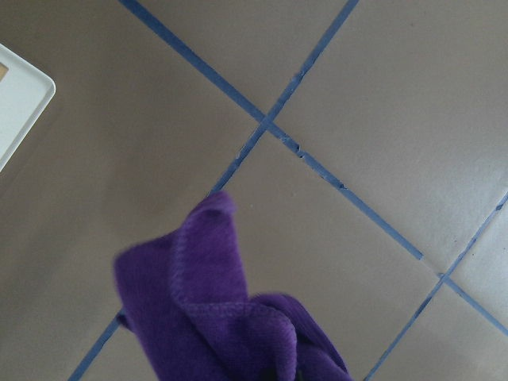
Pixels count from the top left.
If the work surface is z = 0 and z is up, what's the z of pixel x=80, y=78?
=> 0.0 centimeters
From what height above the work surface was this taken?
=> 35.6 centimeters
